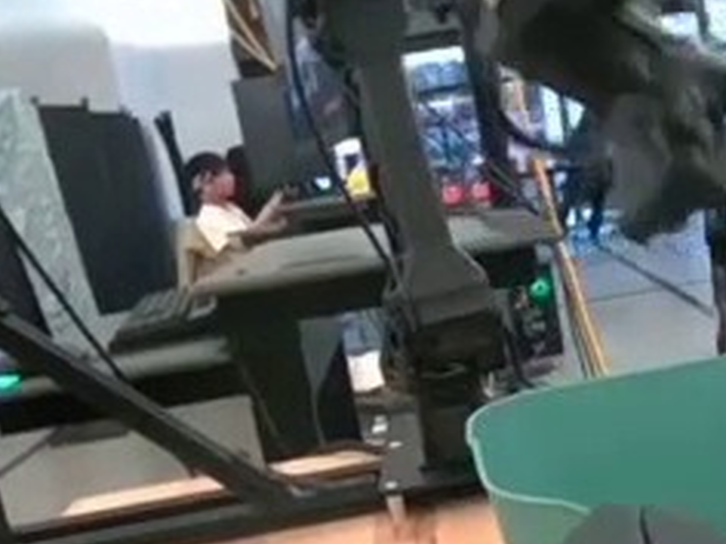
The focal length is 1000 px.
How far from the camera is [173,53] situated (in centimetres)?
533.7

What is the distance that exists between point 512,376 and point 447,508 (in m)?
0.113

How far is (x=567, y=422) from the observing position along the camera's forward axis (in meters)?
0.537

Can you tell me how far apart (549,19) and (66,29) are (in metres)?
5.096

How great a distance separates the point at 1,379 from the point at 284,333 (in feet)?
1.014

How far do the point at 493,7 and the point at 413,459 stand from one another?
376 millimetres

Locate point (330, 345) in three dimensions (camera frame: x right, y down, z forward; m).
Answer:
(-0.035, 0.095, 1.282)

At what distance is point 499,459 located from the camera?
535 mm

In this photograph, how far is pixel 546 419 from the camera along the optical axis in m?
0.537

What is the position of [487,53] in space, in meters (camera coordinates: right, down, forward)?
(0.067, -0.114, 0.534)

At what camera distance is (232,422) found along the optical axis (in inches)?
50.06

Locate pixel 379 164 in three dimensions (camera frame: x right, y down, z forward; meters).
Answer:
(0.016, -0.078, 0.755)

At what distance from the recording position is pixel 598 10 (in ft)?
1.609

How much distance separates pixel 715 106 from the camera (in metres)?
0.504

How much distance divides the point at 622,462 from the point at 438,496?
24.4 cm

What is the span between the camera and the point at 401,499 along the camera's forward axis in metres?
0.750

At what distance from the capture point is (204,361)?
1280 millimetres
